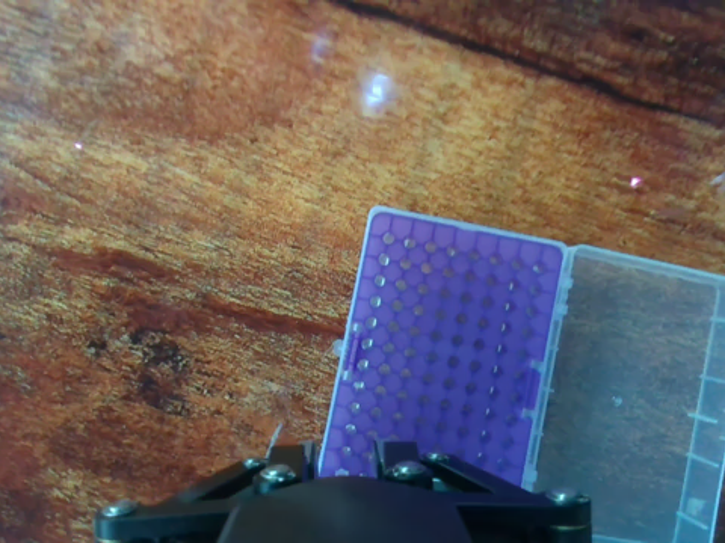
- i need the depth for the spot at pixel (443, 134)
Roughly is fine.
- It's 13 inches away.
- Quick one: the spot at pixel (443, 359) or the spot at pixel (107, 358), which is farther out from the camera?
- That's the spot at pixel (107, 358).
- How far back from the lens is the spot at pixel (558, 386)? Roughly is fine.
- Roughly 13 inches from the viewpoint.
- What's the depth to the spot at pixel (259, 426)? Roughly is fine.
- Its depth is about 13 inches.
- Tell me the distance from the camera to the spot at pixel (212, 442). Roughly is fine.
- It's about 13 inches away.
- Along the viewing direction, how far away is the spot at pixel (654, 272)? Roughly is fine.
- Maybe 13 inches.
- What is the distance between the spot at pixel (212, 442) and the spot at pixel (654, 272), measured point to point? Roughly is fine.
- About 9 inches, straight-line.
